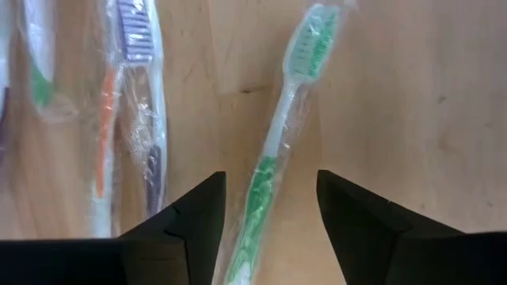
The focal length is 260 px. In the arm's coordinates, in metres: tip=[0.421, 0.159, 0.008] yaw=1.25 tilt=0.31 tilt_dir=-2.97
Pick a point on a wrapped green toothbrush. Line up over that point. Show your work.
Wrapped green toothbrush: pixel (276, 150)
Going straight down, the gripper lands at: (278, 177)
Error right in the image: about -0.001 m
Error up in the image: about 0.013 m
Image right, in the arm's axes = (cos(yaw), sin(yaw)) = (cos(1.25), sin(1.25)) = (0.315, 0.949)
Image up, in the arm's axes = (-sin(yaw), cos(yaw)) = (-0.949, 0.315)
Move = error right * image right + error up * image up = -0.001 * (0.315, 0.949) + 0.013 * (-0.949, 0.315) = (-0.013, 0.003) m
New position = tip + move = (0.421, 0.159) + (-0.013, 0.003) = (0.408, 0.162) m
Distance to move = sqrt((-0.013)^2 + 0.003^2) = 0.013 m
Lined up before the move (within 0.02 m)? 0.013 < 0.02, so yes
